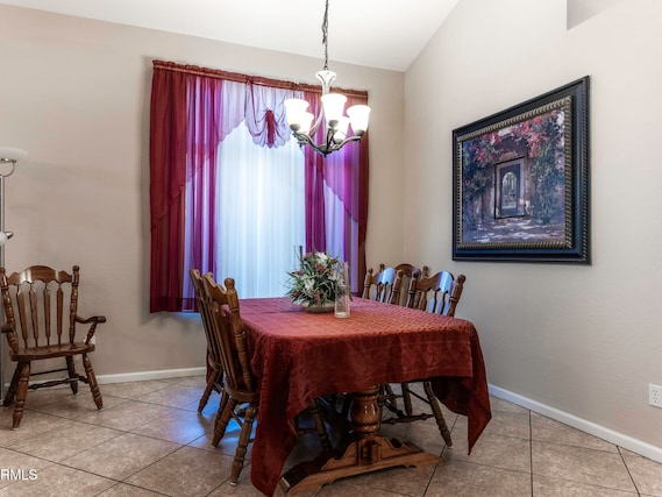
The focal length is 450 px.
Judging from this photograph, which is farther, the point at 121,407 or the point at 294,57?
the point at 294,57

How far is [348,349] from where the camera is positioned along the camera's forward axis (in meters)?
1.89

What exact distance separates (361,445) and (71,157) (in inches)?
121

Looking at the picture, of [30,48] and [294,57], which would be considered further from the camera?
[294,57]

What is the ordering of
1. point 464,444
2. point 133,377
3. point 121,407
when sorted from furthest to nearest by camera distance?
point 133,377, point 121,407, point 464,444

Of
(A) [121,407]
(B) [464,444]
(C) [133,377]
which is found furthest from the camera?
(C) [133,377]

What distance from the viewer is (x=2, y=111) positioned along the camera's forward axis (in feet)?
11.0

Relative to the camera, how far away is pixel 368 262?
4.49 m

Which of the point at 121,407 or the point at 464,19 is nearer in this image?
the point at 121,407

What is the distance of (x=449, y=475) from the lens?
215cm

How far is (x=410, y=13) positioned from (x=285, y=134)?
1.49 meters

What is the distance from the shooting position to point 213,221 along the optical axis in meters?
3.82

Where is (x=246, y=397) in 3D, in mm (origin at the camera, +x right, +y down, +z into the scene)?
(-394, 690, 2073)

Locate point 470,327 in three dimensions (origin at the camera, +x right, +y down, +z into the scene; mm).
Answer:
(659, 373, 2121)

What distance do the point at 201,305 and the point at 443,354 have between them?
4.36 ft

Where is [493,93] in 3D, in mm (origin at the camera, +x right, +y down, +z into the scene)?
(1258, -1196, 3475)

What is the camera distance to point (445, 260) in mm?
4013

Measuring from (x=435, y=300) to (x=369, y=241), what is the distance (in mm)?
1787

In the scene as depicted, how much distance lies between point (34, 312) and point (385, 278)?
2.53 meters

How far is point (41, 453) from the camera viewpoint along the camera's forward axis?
2344 millimetres

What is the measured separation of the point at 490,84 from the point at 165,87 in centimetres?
262

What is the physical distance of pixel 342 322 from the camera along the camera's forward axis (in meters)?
2.20

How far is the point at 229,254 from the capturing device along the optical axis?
12.8 feet
